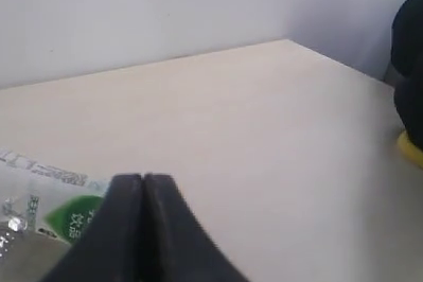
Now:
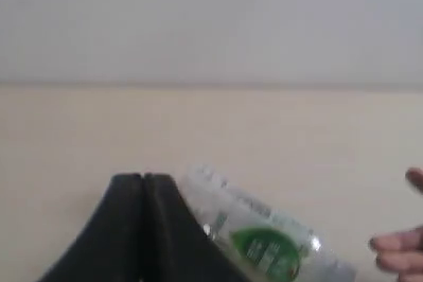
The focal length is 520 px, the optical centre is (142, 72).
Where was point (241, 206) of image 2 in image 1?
[52, 183]
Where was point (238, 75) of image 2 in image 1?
[49, 72]
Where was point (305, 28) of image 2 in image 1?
[103, 9]
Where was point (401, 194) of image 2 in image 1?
[225, 142]
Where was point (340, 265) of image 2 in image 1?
hidden
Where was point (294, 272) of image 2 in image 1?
hidden
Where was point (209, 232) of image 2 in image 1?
[23, 223]
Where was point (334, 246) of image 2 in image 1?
hidden
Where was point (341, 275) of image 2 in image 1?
hidden
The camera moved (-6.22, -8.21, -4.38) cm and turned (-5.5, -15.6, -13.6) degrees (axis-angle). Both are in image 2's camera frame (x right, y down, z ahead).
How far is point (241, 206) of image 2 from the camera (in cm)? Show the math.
Same point in image 1: (52, 183)
Lens distortion: small
Without the rotation = (52, 183) rotated by (5.5, 15.6, 13.6) degrees = (177, 124)
Shift in y = 124 - 206 = -82 px
Pixels from centre = 124 - 72 = 52 px
Depth = (focal length * move down - pixels from centre * move ahead) / shift = (520 * (-8.21) - 52 * (-4.38)) / (-82) = (-4269.2 - (-227.76)) / (-82) = -4041.44 / (-82) = 49.3 cm
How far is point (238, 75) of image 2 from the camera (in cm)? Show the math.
Same point in image 1: (49, 72)
Lens distortion: small
Without the rotation = (49, 72) rotated by (5.5, 15.6, 13.6) degrees = (199, 17)
Shift in y = 17 - 75 = -58 px
Pixels from centre = 17 - 72 = -55 px
Depth = (focal length * move down - pixels from centre * move ahead) / shift = (520 * (-8.21) - (-55) * (-4.38)) / (-58) = (-4269.2 - 240.9) / (-58) = -4510.1 / (-58) = 77.8 cm
